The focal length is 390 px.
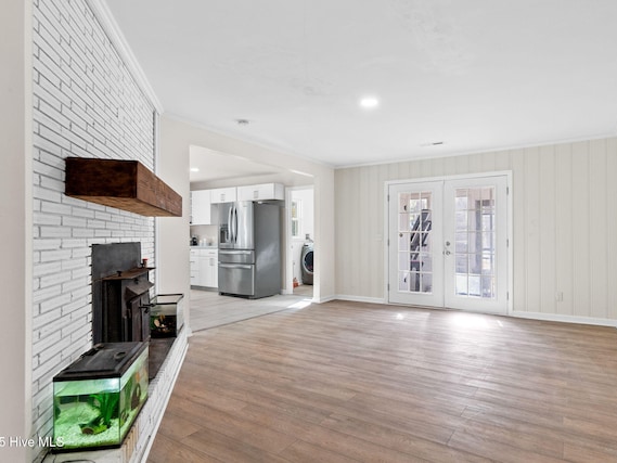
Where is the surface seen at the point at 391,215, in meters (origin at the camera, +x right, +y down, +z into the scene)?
(1.40, -0.27, 6.46)

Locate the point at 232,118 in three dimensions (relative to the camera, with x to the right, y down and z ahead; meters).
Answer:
(-0.82, -1.22, 4.19)

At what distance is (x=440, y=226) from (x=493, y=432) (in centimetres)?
409

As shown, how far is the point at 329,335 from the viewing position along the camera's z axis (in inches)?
172

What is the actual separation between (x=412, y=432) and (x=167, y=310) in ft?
7.13

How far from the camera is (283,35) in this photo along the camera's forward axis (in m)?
2.48

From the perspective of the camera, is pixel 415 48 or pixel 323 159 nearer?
pixel 415 48

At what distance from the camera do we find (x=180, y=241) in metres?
4.09

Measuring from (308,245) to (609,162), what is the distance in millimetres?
6089

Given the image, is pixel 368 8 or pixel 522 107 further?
pixel 522 107

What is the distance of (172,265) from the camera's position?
401 cm

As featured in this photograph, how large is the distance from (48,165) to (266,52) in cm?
164

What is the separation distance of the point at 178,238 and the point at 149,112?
4.16 ft

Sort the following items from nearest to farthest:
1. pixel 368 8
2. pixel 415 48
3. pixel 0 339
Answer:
pixel 0 339, pixel 368 8, pixel 415 48

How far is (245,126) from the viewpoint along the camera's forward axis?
4468mm

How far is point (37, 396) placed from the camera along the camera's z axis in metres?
1.56

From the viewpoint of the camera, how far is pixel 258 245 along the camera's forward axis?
23.4 feet

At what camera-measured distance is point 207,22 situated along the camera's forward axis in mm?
2338

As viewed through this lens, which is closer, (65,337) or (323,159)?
(65,337)

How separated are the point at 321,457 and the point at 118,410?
1014mm

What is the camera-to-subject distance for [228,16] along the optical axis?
2278mm

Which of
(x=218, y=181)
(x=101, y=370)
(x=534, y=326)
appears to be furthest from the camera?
(x=218, y=181)

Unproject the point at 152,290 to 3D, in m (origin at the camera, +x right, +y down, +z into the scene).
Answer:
(-1.47, 0.55, 3.65)
